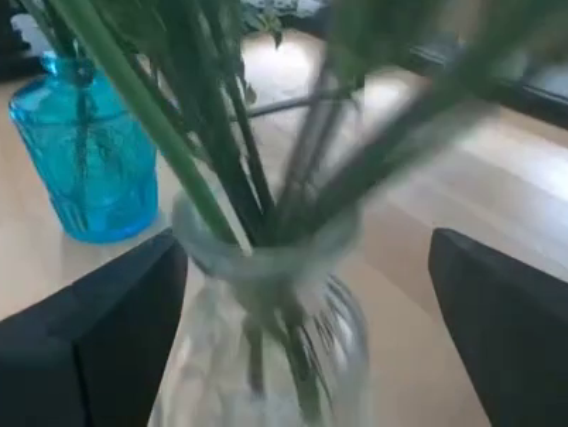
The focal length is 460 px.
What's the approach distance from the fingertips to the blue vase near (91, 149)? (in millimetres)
Estimated 117 mm.
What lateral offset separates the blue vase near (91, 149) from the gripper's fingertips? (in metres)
I'd say 0.100 m left.
